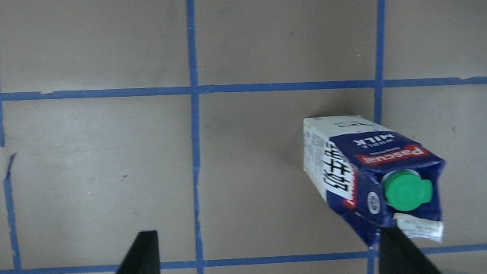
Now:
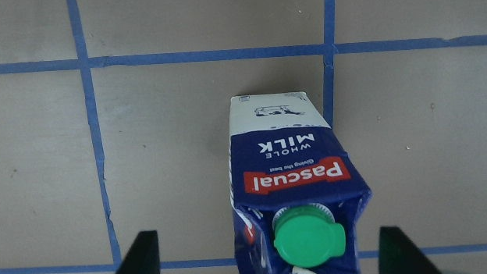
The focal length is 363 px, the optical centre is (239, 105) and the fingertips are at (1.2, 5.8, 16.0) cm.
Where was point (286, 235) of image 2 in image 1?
[394, 188]
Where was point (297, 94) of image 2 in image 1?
[357, 116]
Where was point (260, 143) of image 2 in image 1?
[354, 140]
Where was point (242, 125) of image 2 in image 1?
[333, 132]
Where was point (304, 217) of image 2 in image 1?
[405, 176]
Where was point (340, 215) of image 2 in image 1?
[425, 177]
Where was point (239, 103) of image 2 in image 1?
[315, 121]
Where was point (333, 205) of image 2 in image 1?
[421, 170]
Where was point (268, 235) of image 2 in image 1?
[382, 189]
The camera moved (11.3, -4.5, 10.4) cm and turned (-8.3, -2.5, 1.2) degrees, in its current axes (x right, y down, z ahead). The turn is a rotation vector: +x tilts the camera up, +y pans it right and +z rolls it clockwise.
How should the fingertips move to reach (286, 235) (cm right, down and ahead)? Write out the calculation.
Match in image 1: (394, 188)
Lens distortion: small
Corrected for the turn = (394, 188) rotated by (8.3, 2.5, -1.2) degrees = (411, 132)
Shift in x = 411 - 286 = 125 px
Pixels from centre = 411 - 239 = 172 px
Depth = (focal length * move right - pixels from centre * move ahead) / shift = (363 * 11.3 - 172 * 10.4) / 125 = (4101.9 - 1788.8) / 125 = 2313.1 / 125 = 18.5 cm
Right of the camera = (x - centre x) * depth / focal length = (286 - 239) * 18.5 / 363 = 2.4 cm
Down from the camera = (y - centre y) * depth / focal length = (235 - 105) * 18.5 / 363 = 6.6 cm
From the fingertips = (right, down, depth) - fingertips = (2.4, 6.6, 18.5) - (1.2, 5.8, 16.0) = (1.2, 0.8, 2.5) cm
Would closing now pinch that exact spot? no
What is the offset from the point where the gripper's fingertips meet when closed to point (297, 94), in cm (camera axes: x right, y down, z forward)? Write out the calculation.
Match in image 1: (357, 116)
Lens distortion: small
Corrected for the turn = (357, 116) rotated by (8.3, 2.5, -1.2) degrees = (375, 60)
Shift in x = 375 - 297 = 78 px
Pixels from centre = 375 - 239 = 136 px
Depth = (focal length * move right - pixels from centre * move ahead) / shift = (363 * 11.3 - 136 * 10.4) / 78 = (4101.9 - 1414.4) / 78 = 2687.5 / 78 = 34.5 cm
Right of the camera = (x - centre x) * depth / focal length = (297 - 239) * 34.5 / 363 = 5.5 cm
Down from the camera = (y - centre y) * depth / focal length = (94 - 105) * 34.5 / 363 = -1.0 cm
From the fingertips = (right, down, depth) - fingertips = (5.5, -1.0, 34.5) - (1.2, 5.8, 16.0) = (4.3, -6.8, 18.5) cm
Would closing now pinch that exact spot? no
